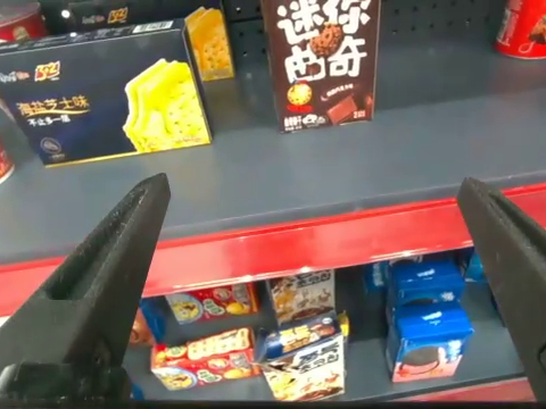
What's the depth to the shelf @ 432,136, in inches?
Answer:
12.9 in
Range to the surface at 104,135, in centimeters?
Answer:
33.4 cm
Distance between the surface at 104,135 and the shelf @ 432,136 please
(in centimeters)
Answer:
29.1 cm
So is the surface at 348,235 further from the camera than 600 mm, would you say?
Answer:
No
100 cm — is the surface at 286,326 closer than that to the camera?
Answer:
Yes
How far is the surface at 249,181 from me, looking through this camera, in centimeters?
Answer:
30.5 cm
